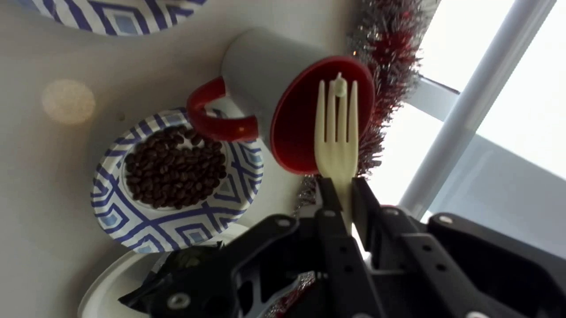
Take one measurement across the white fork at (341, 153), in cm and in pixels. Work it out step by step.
Physical span ~ 2.3 cm
Endpoints: (315, 153), (358, 153)
Apparent span = 358 - 315 = 43 px
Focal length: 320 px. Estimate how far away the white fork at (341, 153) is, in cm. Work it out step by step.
Depth = focal length * physical span / apparent span = 320 * 2.3 / 43 = 17.1 cm
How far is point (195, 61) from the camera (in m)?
0.269
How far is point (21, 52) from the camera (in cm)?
20.8
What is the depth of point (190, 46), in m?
0.260
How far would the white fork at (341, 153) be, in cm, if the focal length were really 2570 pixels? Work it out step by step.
Depth = focal length * physical span / apparent span = 2570 * 2.3 / 43 = 137.5 cm
